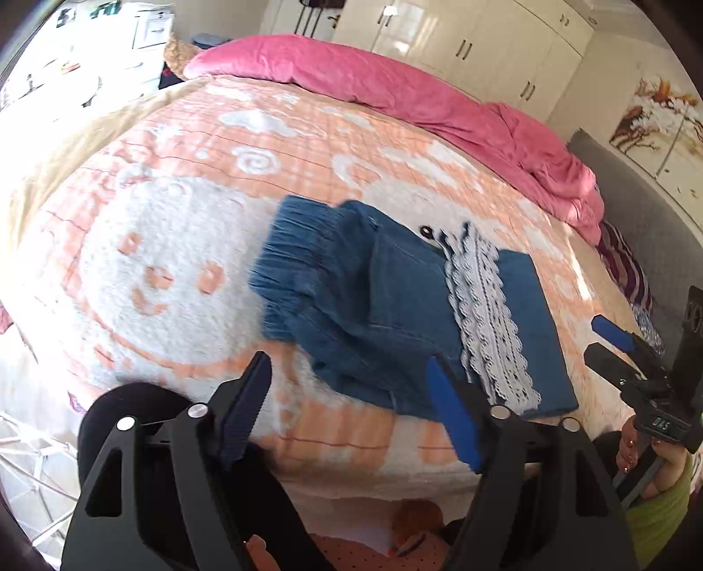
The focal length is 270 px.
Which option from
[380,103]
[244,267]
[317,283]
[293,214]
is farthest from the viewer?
[380,103]

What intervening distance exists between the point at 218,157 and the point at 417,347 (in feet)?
1.02

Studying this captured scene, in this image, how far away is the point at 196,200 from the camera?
218 mm

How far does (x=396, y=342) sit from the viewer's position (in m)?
0.16

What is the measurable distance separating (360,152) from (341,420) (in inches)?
15.86

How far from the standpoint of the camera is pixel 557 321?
31.4cm

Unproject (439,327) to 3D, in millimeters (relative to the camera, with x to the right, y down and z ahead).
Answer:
(73, 30, 208)

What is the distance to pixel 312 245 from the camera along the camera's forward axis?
0.16m

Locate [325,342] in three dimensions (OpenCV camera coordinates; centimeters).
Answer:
(-1.4, 3.1, 15.5)

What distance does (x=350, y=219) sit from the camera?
18.9cm

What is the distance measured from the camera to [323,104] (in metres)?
0.55

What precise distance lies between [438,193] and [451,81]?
2.52 metres

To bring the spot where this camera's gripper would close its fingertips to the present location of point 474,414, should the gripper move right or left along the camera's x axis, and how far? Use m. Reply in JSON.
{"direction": "right", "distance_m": 0.039}

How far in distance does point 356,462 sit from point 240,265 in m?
0.17

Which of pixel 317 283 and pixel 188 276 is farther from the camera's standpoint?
pixel 188 276

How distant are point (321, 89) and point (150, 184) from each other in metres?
0.67

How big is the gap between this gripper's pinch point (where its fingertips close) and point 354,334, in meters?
0.02

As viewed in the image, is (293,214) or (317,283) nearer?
(317,283)

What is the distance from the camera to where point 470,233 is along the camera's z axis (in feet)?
0.89

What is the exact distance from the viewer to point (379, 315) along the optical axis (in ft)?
0.55

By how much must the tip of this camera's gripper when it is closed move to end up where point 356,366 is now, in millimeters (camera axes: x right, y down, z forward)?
(5, 12, 27)

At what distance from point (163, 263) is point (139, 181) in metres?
0.13

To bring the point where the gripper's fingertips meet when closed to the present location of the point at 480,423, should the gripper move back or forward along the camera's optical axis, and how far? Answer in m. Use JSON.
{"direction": "back", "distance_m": 0.064}

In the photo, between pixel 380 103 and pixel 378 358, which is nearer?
pixel 378 358

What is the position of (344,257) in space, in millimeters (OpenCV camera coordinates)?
(-3, -20, 173)

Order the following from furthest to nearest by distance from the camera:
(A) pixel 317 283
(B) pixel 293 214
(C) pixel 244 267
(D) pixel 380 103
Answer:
(D) pixel 380 103 → (C) pixel 244 267 → (B) pixel 293 214 → (A) pixel 317 283

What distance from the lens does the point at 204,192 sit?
22.9cm
